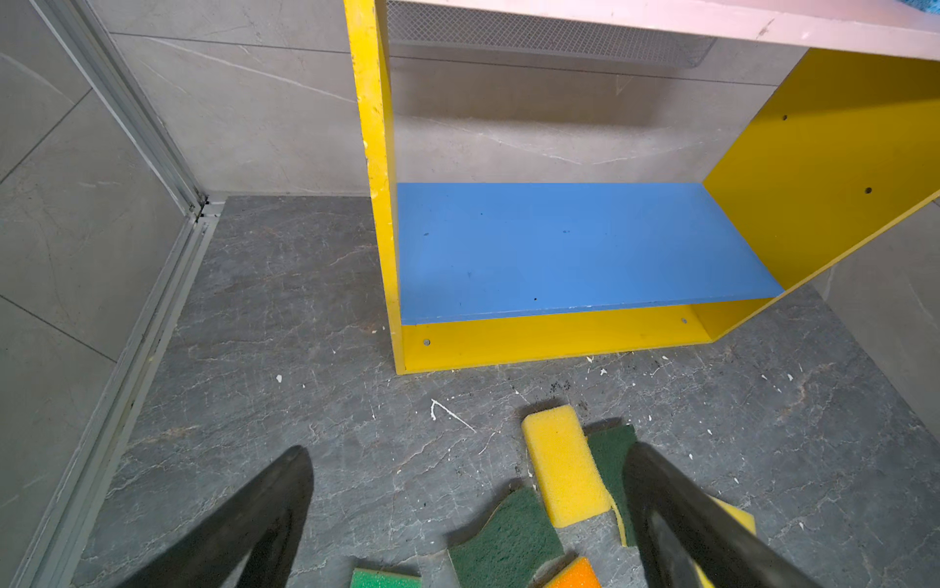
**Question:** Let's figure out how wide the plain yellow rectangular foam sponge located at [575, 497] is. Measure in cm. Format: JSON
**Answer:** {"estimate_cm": 7.3}

